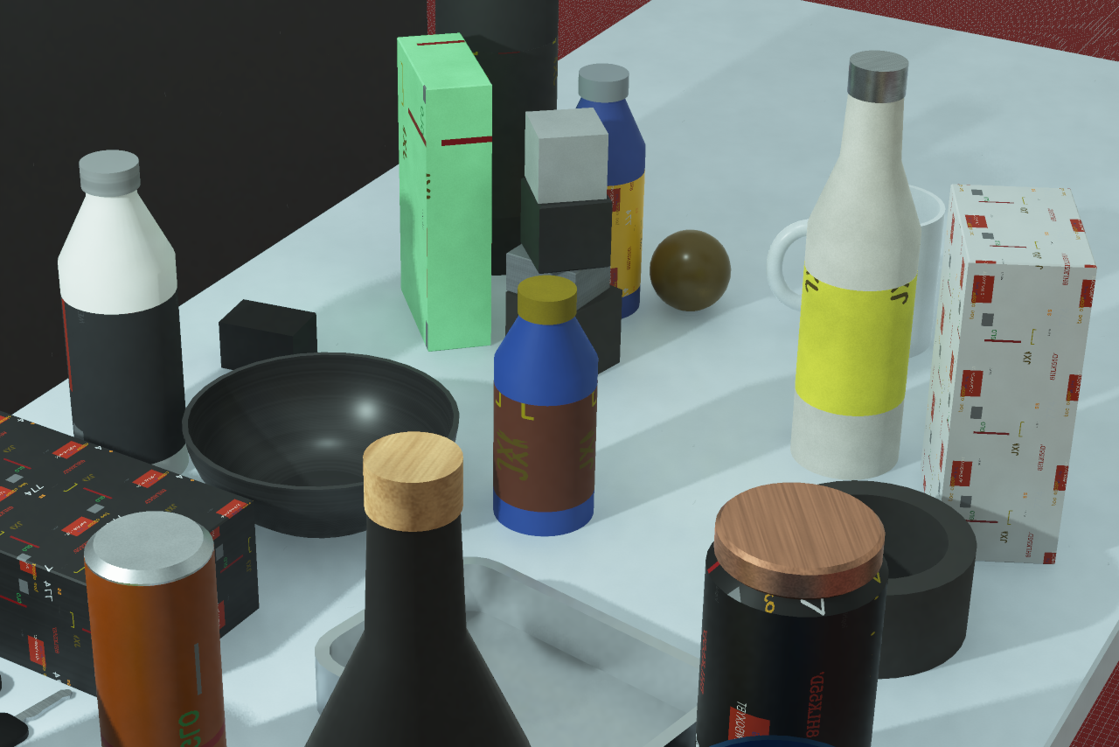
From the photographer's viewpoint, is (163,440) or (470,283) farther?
(470,283)

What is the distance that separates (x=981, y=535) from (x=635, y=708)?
225 millimetres

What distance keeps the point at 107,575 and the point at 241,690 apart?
169 mm

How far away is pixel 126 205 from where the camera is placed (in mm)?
1192

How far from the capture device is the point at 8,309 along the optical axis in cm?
172.0

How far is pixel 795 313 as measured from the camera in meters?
1.448

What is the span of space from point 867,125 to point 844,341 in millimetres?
118

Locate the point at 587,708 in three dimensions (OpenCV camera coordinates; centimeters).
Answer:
(1.3, 15.5, 108.5)

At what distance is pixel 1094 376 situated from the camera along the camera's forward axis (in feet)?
4.539

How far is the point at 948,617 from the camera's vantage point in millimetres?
1114

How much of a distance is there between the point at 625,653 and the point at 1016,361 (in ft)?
0.797

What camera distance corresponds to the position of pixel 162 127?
183.4cm

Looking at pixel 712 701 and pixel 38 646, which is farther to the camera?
pixel 38 646

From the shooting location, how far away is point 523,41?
4.644ft

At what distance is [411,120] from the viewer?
1.368 m

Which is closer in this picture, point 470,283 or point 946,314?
point 946,314

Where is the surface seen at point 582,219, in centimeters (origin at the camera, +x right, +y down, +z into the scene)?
(1.3, -8.7, 131.4)
